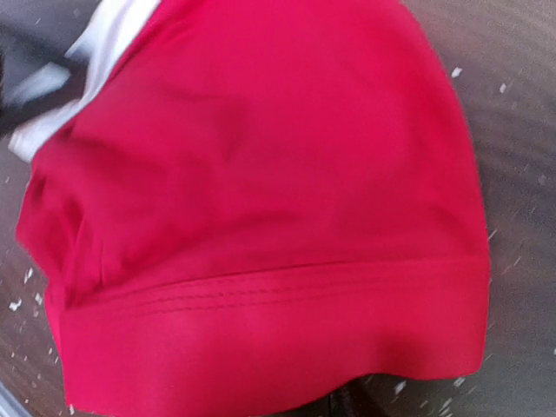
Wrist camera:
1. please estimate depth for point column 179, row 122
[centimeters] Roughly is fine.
approximately 10 cm
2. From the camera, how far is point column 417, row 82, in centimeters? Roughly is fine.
approximately 9 cm
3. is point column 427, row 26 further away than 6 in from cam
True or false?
false
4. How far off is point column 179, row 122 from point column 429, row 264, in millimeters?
approximately 99 mm
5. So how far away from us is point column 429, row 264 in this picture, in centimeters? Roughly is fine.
approximately 8 cm
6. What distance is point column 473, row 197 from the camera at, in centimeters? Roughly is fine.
approximately 8 cm
